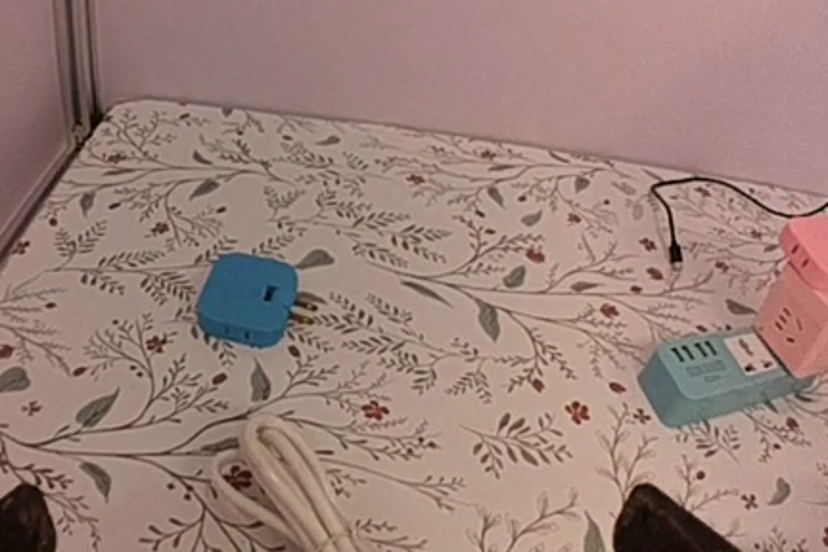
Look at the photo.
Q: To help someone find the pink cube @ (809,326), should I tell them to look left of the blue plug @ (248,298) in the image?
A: No
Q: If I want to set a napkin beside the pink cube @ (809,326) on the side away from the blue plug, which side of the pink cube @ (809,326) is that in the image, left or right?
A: Right
